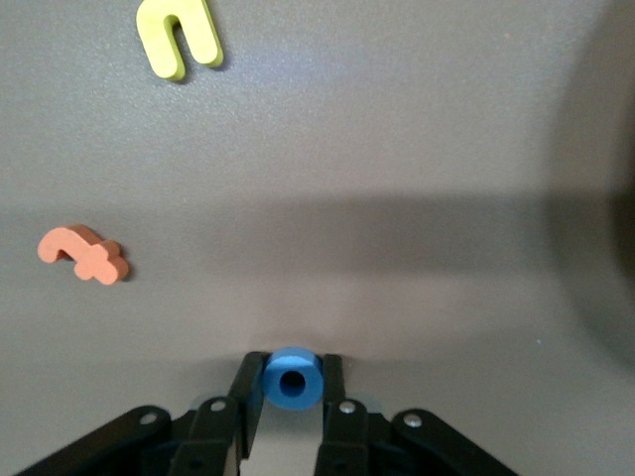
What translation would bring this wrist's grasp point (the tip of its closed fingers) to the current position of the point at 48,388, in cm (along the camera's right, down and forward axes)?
(-10.7, 0.5, 0.1)

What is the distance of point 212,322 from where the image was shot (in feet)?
0.506

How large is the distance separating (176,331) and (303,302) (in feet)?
0.177

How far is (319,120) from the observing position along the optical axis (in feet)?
0.445

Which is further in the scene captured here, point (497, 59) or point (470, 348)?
point (470, 348)

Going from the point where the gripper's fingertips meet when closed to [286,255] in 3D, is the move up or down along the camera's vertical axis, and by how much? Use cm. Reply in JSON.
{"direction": "up", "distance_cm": 5.4}

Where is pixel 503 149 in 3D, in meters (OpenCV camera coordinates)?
(0.064, -0.032, 0.134)

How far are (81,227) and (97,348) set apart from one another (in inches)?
2.05

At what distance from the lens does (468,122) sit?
13.3 centimetres

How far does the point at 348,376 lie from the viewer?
15.7 centimetres

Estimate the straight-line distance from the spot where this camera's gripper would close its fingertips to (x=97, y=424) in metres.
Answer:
0.090

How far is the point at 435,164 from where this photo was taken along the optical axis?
0.137 metres

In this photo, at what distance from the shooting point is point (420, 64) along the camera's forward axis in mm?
130

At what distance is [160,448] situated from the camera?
4.14 inches

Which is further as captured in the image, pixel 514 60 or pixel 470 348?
pixel 470 348

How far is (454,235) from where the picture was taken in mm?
142

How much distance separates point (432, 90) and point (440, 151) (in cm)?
2.1

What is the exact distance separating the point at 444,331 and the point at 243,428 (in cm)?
8.2

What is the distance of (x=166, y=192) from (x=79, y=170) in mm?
34

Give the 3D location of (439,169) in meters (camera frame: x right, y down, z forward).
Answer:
(0.042, -0.025, 0.137)

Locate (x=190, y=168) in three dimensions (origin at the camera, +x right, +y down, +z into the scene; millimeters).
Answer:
(-48, -26, 141)

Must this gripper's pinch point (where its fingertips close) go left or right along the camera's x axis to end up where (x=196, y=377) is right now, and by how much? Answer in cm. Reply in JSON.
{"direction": "left", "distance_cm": 4.1}

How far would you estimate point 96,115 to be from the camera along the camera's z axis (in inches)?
5.47

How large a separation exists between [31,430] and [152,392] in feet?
0.200
